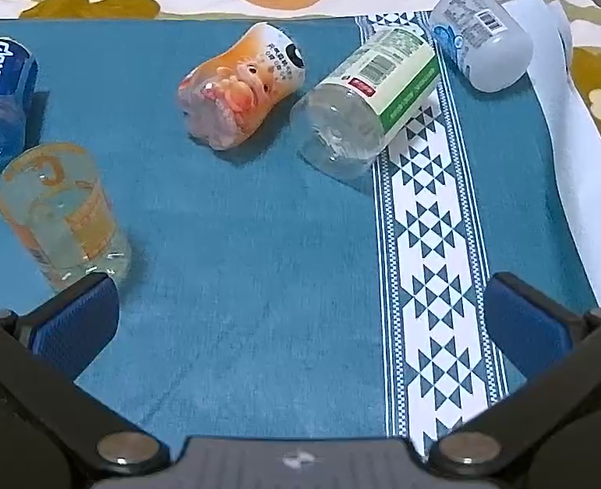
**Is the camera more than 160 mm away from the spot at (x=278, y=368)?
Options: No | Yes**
Yes

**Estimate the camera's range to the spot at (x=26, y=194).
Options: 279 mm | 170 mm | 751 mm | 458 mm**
279 mm

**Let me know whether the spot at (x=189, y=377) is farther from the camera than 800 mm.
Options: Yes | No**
No

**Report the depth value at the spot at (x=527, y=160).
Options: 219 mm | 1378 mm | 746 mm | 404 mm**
404 mm

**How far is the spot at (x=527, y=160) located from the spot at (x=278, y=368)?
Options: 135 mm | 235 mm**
235 mm

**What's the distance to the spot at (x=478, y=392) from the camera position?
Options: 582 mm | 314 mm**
314 mm

